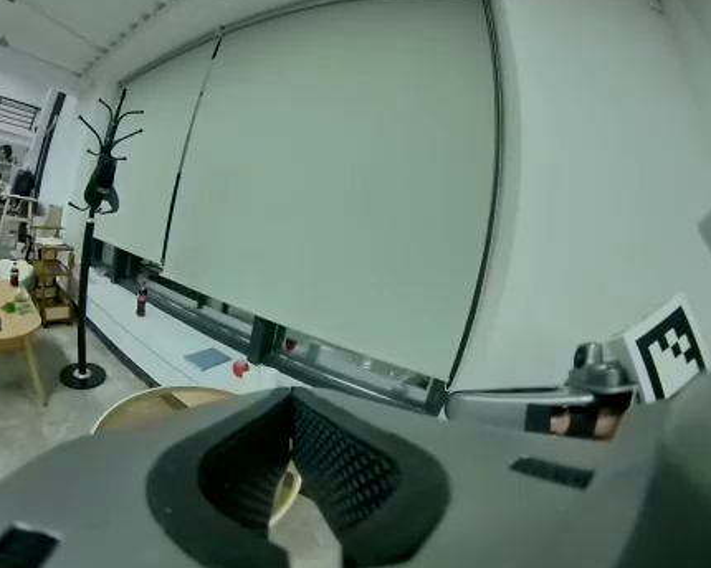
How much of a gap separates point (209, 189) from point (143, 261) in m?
1.245

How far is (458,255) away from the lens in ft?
3.150

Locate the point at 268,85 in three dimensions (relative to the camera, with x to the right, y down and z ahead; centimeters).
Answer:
(-42.6, -111.9, 108.9)

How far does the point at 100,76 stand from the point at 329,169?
3.334 meters

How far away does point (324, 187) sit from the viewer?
1.052m

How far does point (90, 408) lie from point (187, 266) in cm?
100.3

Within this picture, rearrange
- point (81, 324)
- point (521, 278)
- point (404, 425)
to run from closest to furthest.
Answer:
1. point (404, 425)
2. point (521, 278)
3. point (81, 324)

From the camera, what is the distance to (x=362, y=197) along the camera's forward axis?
3.347 feet

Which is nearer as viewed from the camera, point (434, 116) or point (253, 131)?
point (434, 116)

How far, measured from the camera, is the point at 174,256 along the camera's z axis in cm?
128.2

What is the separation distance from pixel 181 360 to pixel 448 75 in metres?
1.846

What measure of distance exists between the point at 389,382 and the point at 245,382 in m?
0.746

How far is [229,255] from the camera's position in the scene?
3.865ft

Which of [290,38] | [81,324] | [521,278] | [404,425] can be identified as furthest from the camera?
[290,38]

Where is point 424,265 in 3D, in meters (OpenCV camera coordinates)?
(0.267, -0.072, 0.986)

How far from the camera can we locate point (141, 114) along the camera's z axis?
1.371 metres

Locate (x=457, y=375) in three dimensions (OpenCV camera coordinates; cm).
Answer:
(41.1, 36.1, 98.0)

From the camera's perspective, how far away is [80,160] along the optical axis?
1449 mm

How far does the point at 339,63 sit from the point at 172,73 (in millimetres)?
1550

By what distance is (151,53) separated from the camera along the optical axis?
4.019ft

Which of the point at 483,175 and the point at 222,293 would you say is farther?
the point at 222,293

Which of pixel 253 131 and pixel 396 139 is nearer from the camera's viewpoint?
pixel 396 139

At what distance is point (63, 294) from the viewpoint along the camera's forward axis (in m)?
1.413
